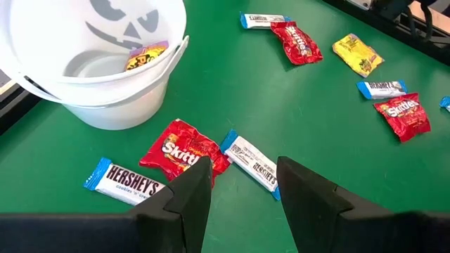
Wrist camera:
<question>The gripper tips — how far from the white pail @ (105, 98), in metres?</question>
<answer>Estimated at 0.125 m.</answer>
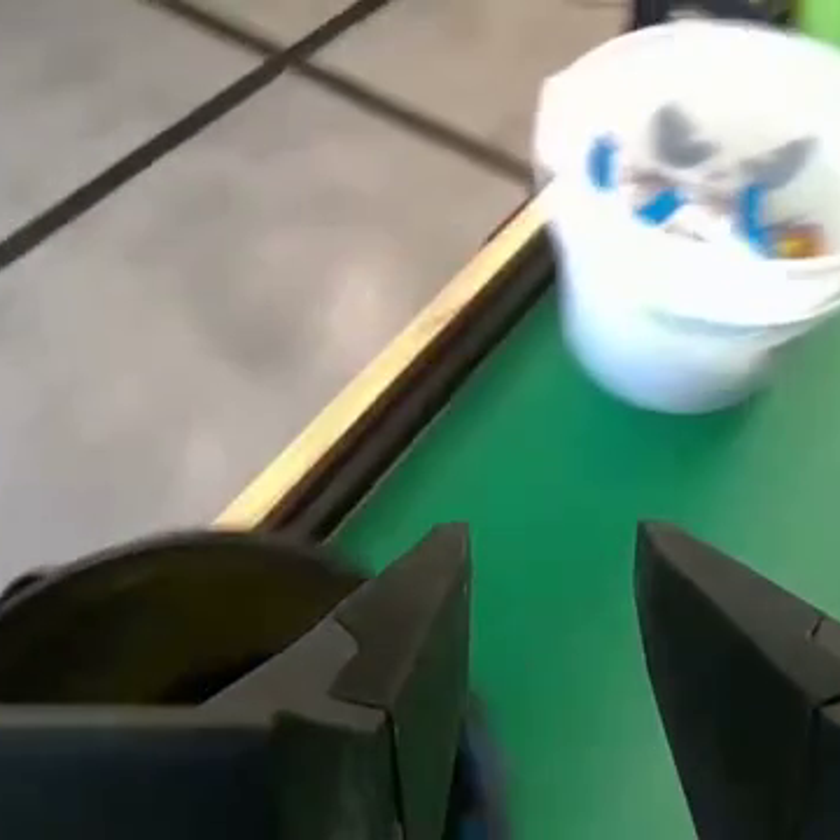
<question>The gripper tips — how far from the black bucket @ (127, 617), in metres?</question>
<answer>Estimated at 0.159 m.</answer>
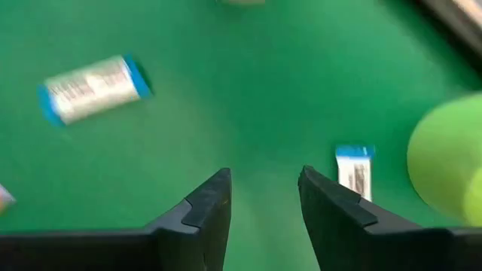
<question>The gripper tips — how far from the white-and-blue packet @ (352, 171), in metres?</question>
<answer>Estimated at 0.136 m.</answer>
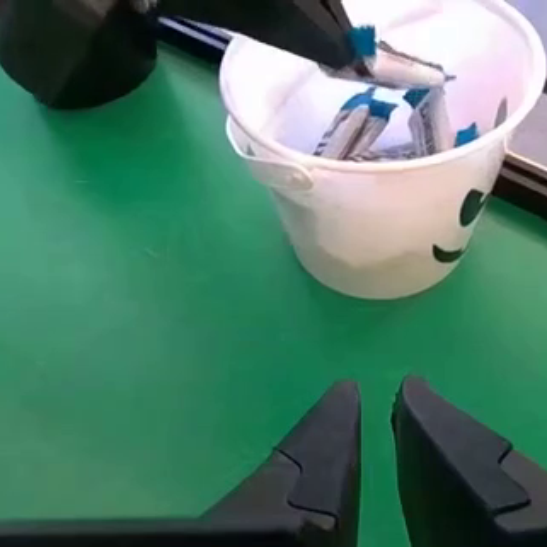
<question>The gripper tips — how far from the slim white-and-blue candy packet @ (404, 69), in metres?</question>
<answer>Estimated at 0.181 m.</answer>
